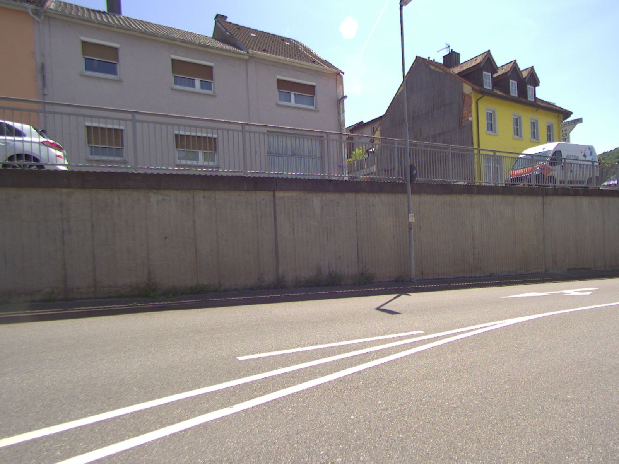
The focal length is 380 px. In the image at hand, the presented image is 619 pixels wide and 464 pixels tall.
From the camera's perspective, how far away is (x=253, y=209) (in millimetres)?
9584

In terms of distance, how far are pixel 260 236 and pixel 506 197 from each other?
33.1ft

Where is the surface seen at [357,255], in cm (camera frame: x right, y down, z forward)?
(139, 66, 1100)

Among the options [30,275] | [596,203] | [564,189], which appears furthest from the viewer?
[596,203]

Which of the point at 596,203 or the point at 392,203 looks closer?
the point at 392,203

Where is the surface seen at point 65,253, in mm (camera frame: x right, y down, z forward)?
(-4780, 403, 7767)

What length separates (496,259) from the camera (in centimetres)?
1398

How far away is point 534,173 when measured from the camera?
50.5 feet

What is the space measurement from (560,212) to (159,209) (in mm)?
16215

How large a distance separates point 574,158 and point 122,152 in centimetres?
2033

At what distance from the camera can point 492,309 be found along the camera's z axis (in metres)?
7.59

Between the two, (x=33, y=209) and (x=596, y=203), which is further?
(x=596, y=203)

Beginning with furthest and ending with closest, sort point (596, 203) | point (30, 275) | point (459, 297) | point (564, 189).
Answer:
point (596, 203), point (564, 189), point (459, 297), point (30, 275)

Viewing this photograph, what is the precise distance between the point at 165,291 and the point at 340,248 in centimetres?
468

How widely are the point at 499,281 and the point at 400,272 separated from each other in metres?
3.56

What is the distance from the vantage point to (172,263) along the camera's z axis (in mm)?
8685

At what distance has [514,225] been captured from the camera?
14.5 meters

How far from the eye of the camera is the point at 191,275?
8846mm

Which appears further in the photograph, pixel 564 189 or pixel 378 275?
pixel 564 189

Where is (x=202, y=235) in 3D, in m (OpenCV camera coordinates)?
(-2.46, 0.07, 9.01)

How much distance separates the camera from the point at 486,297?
908 centimetres

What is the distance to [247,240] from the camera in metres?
9.48

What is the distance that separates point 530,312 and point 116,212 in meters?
8.65
